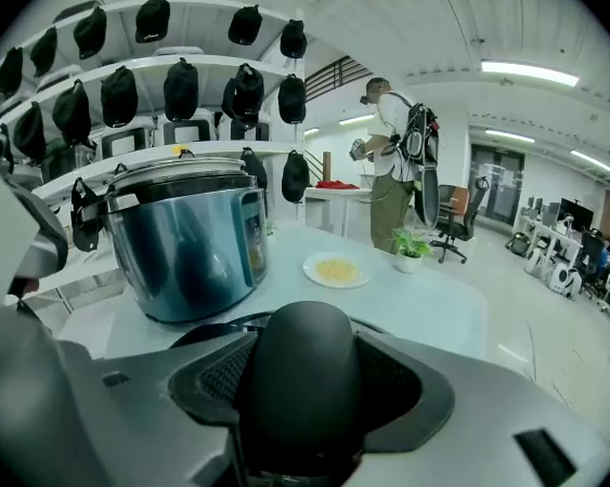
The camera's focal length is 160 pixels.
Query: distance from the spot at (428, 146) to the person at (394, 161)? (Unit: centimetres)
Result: Around 27.0 cm.
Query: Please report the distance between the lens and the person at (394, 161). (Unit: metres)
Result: It's about 0.970 m away.
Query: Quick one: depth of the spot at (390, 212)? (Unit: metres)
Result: That's 1.107 m.
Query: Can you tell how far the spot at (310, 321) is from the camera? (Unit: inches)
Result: Around 4.1 in.
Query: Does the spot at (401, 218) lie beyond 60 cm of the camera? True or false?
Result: true
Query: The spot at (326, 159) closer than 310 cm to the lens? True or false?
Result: false
